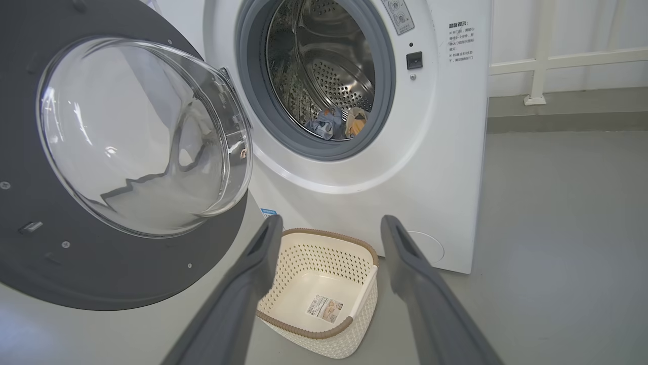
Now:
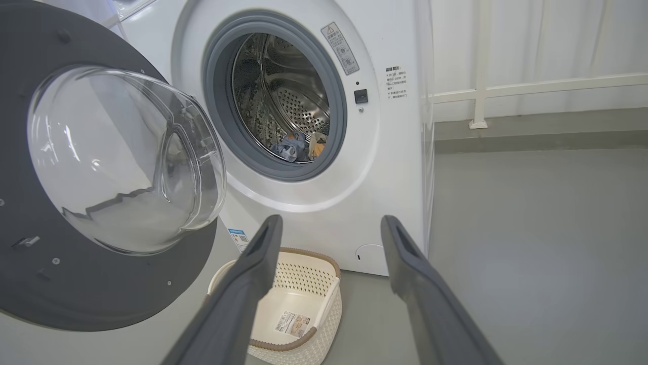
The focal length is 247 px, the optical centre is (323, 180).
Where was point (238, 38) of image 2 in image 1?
[272, 1]
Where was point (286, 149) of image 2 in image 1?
[322, 125]
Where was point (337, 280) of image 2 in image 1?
[375, 268]
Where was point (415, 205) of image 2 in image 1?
[470, 189]
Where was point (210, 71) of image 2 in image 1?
[243, 39]
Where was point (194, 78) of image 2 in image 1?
[227, 47]
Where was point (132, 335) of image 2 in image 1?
[171, 306]
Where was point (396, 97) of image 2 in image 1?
[460, 59]
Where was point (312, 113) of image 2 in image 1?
[348, 87]
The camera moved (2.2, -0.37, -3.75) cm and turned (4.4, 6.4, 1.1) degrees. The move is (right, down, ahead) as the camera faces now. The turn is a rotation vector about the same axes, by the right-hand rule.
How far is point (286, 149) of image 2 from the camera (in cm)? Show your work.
In image 1: (322, 125)
Lens distortion: small
With the camera's turn undone = (322, 125) rotated by (-4.4, -6.4, -1.1) degrees = (294, 145)
Shift in x = 294 - 286 = 8 px, too small to triangulate
Estimated depth ~ 64.6 cm
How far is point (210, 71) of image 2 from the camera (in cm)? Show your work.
In image 1: (243, 39)
Lens distortion: small
With the camera's turn undone = (243, 39) rotated by (-4.4, -6.4, -1.1) degrees = (213, 60)
Shift in y = 60 - 71 = -11 px
Pixels from centre = 60 - 180 = -120 px
Depth = (focal length * move down - pixels from centre * move ahead) / shift = (247 * (-0.37) - (-120) * (-3.75)) / (-11) = (-91.39 - 450) / (-11) = -541.39 / (-11) = 49.2 cm
